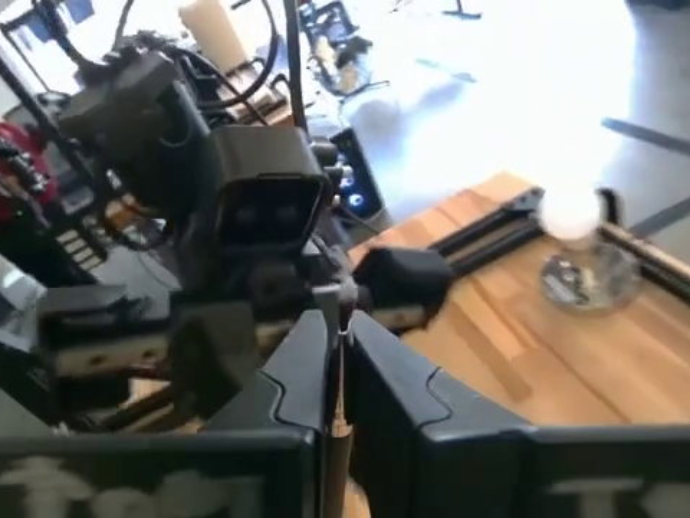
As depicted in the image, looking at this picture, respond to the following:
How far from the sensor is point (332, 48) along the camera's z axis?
11.721ft

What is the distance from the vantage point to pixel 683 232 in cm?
168.3

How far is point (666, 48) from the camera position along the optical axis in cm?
260.3

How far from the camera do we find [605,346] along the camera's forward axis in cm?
52.4

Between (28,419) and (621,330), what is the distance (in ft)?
8.61

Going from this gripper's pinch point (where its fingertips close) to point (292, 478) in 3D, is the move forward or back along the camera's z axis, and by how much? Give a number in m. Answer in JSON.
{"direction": "back", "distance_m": 0.075}

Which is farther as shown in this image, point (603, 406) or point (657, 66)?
point (657, 66)

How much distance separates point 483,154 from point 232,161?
252.3 cm

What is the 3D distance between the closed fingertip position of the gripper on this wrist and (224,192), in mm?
95

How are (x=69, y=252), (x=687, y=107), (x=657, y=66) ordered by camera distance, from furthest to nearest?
(x=657, y=66), (x=687, y=107), (x=69, y=252)

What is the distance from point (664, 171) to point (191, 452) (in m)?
2.30

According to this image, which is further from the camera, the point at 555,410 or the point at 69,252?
the point at 69,252

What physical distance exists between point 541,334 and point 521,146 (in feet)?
6.92

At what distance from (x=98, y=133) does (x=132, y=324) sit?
3.70 inches

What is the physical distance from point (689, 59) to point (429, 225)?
2.45m

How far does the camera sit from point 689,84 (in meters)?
2.31

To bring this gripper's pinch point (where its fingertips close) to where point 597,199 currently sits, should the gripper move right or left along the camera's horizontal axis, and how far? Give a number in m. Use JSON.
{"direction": "right", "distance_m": 0.251}

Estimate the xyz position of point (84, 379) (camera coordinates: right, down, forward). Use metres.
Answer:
(-0.102, 0.047, 0.174)

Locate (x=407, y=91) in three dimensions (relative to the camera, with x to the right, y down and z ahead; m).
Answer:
(0.455, -1.252, 3.547)

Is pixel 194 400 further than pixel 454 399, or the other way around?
pixel 194 400

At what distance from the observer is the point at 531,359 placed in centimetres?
54.4

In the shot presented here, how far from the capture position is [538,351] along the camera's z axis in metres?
0.55

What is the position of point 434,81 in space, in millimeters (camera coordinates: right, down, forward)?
(647, -1303, 3499)

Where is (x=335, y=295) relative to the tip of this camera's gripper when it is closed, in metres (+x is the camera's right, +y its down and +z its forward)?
(-0.004, -0.002, 0.094)

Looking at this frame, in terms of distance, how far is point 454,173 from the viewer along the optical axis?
2.50 metres

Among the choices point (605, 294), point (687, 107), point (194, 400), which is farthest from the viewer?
point (687, 107)

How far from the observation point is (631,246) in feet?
1.93
